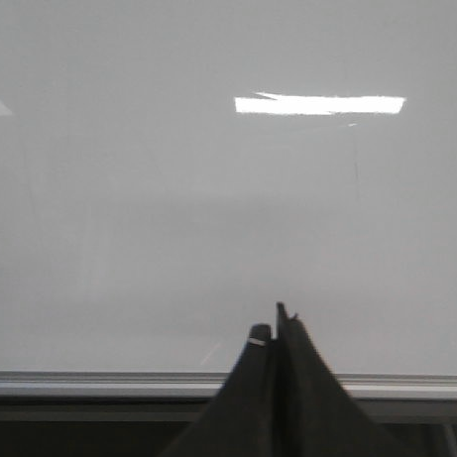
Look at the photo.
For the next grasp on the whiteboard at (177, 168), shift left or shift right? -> left
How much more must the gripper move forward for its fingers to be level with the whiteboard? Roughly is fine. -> 231 mm
